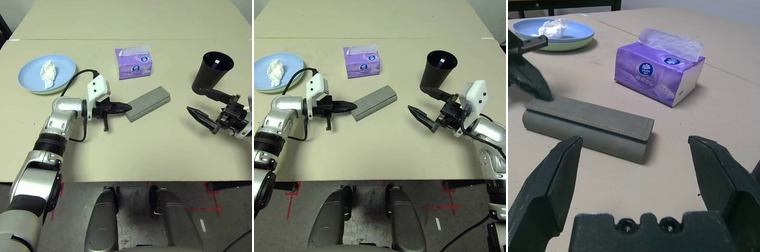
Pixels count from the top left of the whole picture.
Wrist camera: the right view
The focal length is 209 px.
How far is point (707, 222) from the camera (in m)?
0.061
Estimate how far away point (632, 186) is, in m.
0.205
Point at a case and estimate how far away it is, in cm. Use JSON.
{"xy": [589, 129], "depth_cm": 23.8}
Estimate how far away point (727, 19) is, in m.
0.997
